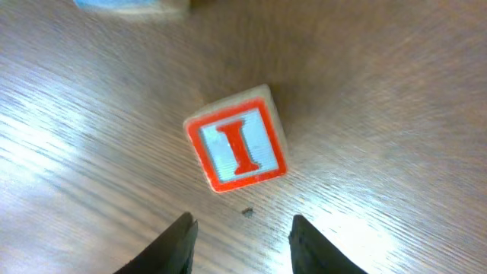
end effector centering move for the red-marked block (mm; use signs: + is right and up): [-2, 38]
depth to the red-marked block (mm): 84
